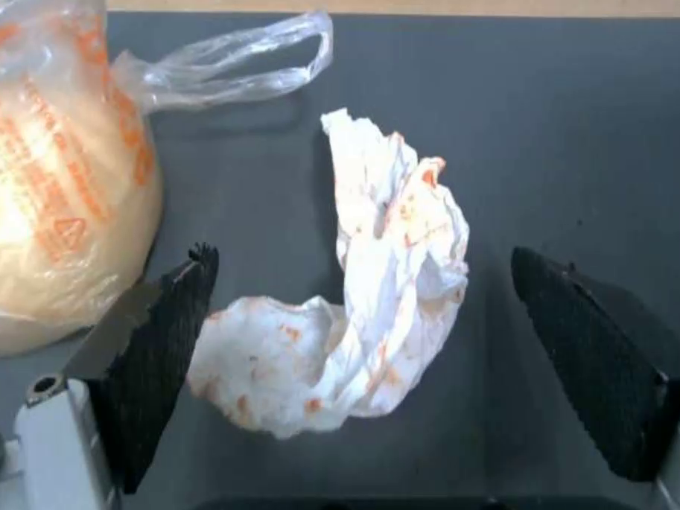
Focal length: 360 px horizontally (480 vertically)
Input: What is the depth value of point 167,256 in m? Roughly is fine. Just the number.
Output: 0.13
Input: In this image, is point 56,39 over 0.2 metres away from the camera?
Output: No.
Input: Along the viewing direction, how far away is point 138,365 in m? Roughly is fine. Just the number.
Output: 0.08
Input: I want to know how far point 1,64 is from the camera. (in m) Roughly is fine. Just the number.
Output: 0.09
